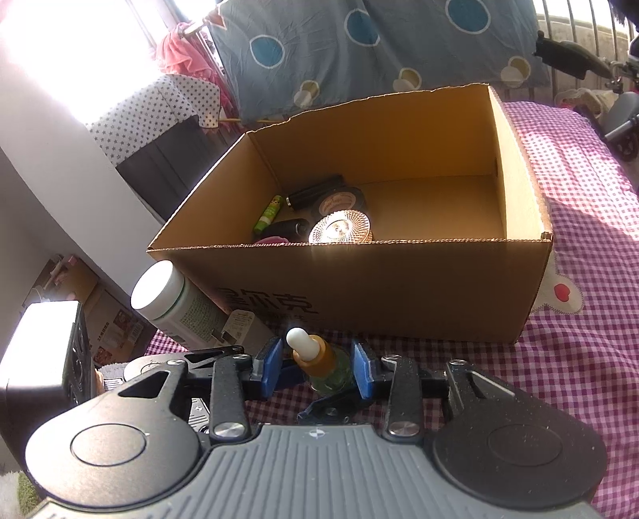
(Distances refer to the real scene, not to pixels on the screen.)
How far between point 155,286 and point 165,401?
0.518 ft

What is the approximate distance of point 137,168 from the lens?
886 mm

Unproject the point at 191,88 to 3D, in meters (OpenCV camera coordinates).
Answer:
(-0.530, -0.778, 1.011)

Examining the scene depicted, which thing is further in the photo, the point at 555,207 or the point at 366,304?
the point at 555,207

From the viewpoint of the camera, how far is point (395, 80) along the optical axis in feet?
3.881

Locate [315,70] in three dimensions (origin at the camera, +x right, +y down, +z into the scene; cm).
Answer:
(-0.8, -102.0, 125.8)

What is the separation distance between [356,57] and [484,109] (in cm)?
126.5

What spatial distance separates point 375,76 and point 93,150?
1.245m

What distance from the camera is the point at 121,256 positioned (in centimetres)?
81.4

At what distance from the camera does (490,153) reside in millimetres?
251

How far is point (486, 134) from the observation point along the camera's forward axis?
23.7 cm

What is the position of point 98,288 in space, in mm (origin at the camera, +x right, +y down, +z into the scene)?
(-746, 52, 823)

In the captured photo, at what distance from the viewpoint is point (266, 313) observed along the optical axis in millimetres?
253

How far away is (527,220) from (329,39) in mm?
1454

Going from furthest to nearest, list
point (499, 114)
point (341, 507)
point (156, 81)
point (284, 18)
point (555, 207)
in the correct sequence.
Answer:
point (284, 18) → point (156, 81) → point (555, 207) → point (499, 114) → point (341, 507)

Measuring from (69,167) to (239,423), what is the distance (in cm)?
96.4

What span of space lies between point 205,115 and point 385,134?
44.52 inches

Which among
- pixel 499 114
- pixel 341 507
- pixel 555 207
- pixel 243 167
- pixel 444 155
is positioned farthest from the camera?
pixel 243 167

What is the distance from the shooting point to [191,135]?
1.075 m

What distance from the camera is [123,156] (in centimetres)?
81.6

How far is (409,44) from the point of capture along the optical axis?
101.1 cm

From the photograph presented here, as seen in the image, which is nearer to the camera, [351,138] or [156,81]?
[351,138]

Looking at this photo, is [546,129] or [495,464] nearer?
[495,464]
